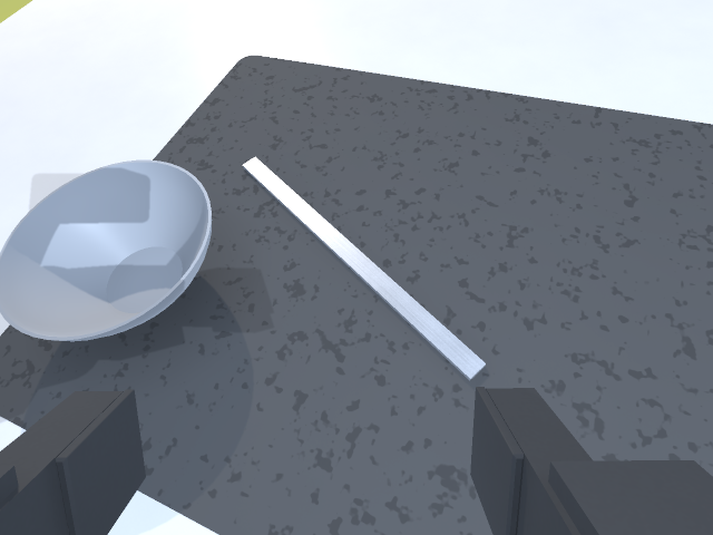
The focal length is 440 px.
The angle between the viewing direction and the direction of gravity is 33 deg.
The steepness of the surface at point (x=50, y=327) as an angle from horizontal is 56 deg.
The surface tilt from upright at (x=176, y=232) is 46 deg.
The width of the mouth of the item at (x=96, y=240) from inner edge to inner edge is 113 millimeters.
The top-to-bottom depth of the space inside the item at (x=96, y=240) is 42 millimeters.
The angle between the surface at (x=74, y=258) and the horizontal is 47 deg.
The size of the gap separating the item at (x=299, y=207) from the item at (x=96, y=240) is 53 millimeters.
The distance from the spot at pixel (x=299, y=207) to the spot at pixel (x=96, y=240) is 127 millimeters.
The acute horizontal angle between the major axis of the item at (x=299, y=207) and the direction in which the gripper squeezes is 50 deg.
